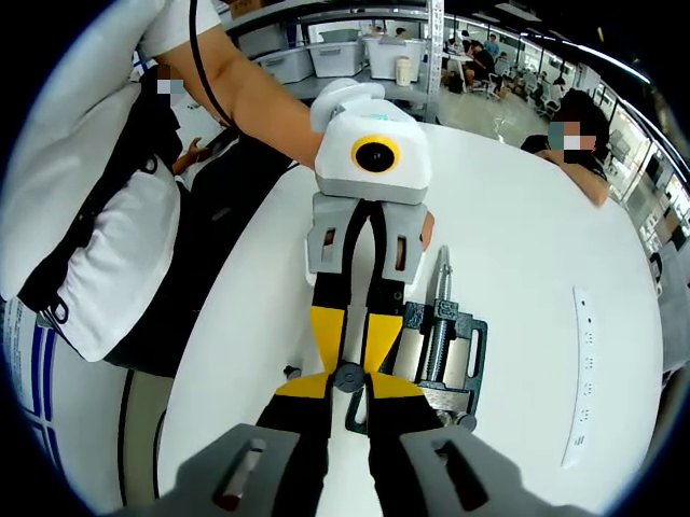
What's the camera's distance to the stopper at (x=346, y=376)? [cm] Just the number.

11.9

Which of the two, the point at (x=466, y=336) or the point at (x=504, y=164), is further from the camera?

point at (x=504, y=164)

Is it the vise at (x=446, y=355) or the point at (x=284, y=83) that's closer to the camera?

vise at (x=446, y=355)

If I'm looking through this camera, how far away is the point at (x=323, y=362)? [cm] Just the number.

12.4

